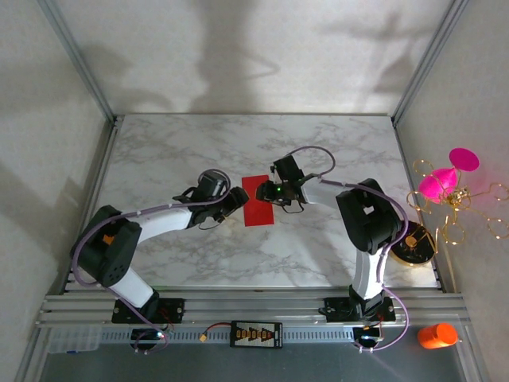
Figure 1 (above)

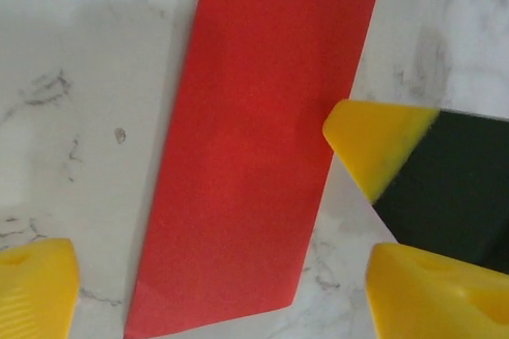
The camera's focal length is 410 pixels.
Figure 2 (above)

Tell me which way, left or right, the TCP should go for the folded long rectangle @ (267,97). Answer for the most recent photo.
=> right
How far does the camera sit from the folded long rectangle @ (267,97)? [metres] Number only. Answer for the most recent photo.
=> 0.169
